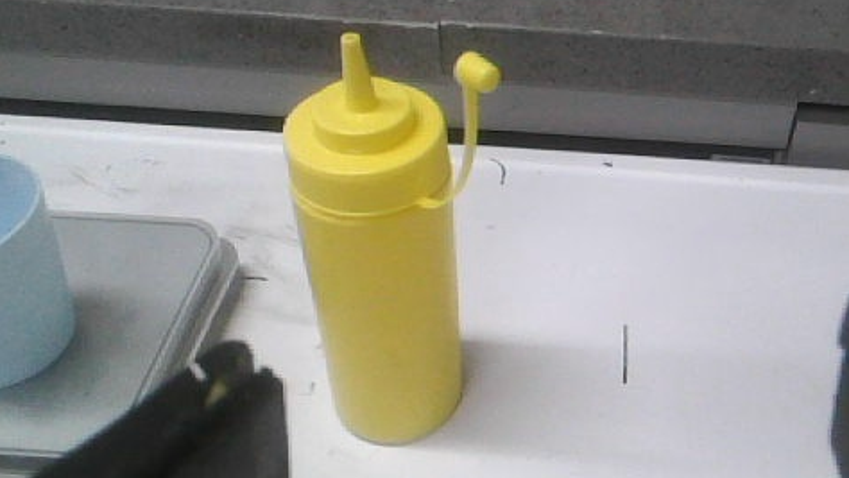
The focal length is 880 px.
**Pulling a string tight with the cup as the anchor and the bottle @ (368, 154) as the far end, which way does it stretch in the image, right or left?**
right

**If I stand where the camera is, which way do I move my hand to go from the bottle @ (368, 154) to the cup, right or left?**
left

**If you read the image row by row starting at the top edge, which of the bottle @ (368, 154) or the cup comes up first?**
the bottle

